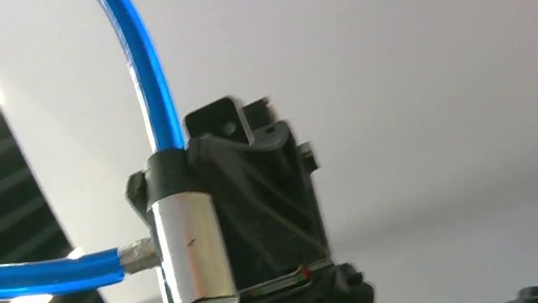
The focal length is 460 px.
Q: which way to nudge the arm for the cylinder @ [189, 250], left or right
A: Left
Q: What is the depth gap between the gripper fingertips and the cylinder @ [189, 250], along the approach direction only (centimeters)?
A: 1.6 centimeters
